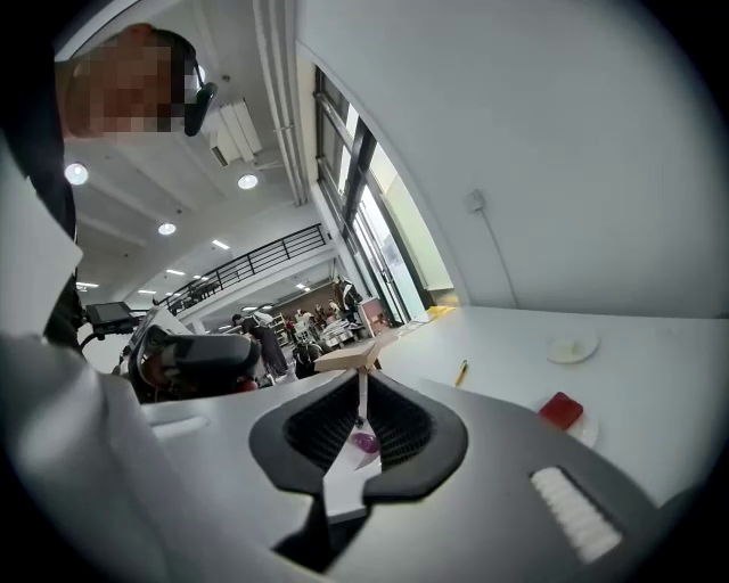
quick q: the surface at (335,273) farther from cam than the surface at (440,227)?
yes

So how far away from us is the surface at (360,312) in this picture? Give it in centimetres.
396 centimetres

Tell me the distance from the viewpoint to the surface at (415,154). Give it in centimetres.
84 centimetres

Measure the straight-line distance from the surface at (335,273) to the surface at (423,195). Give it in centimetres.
477 centimetres

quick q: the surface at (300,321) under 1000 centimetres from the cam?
yes

